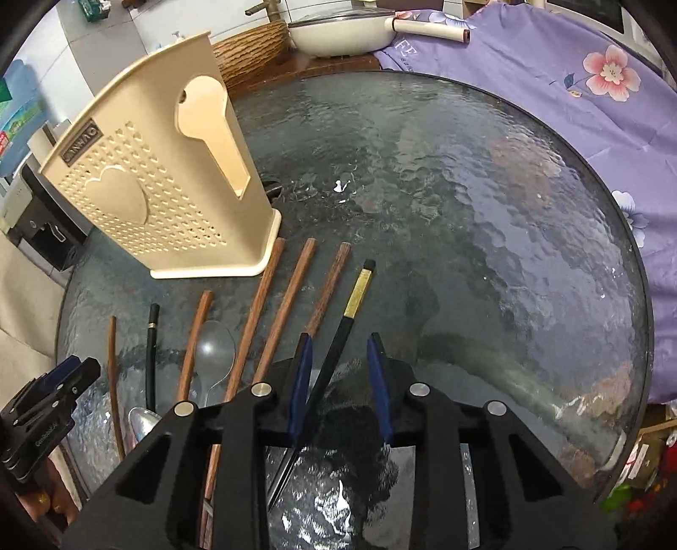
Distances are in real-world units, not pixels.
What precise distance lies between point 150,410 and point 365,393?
15.8 centimetres

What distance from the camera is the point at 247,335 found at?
15.6 cm

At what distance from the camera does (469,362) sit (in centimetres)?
12.9

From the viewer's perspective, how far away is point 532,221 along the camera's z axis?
0.17 m

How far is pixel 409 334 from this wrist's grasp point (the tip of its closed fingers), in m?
0.04

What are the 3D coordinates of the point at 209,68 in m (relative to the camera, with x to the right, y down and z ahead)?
(-0.068, -0.108, 0.092)

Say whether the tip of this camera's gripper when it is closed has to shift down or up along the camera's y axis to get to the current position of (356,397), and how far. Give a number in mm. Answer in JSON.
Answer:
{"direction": "down", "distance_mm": 32}

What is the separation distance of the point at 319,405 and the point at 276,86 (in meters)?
0.57

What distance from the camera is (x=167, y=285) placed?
0.20 meters

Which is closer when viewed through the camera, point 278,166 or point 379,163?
point 379,163

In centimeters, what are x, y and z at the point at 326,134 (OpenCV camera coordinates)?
(-1.5, -16.3, 27.5)

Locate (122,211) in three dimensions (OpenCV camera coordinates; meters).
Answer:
(-0.139, -0.040, 0.122)

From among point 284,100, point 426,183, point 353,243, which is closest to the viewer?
point 353,243

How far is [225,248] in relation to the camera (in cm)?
16.2

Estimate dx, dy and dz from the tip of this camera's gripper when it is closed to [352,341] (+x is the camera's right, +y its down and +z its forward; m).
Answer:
(0.007, 0.003, 0.019)

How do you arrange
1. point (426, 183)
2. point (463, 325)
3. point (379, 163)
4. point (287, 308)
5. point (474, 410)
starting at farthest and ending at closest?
1. point (379, 163)
2. point (426, 183)
3. point (287, 308)
4. point (463, 325)
5. point (474, 410)

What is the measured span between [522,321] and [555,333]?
2.9 centimetres

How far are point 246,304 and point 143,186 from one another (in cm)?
10.5

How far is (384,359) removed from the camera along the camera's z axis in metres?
0.10

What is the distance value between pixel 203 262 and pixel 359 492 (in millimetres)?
186

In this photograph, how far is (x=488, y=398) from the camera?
11.6 cm

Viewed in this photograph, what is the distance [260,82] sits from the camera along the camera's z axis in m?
0.48

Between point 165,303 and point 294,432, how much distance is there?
0.19 metres

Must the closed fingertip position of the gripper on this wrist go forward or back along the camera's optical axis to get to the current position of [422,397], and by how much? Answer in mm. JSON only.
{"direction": "back", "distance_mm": 58}

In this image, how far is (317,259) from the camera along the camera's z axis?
18.2 centimetres

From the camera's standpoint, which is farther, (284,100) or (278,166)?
(284,100)

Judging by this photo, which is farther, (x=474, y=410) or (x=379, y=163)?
(x=379, y=163)
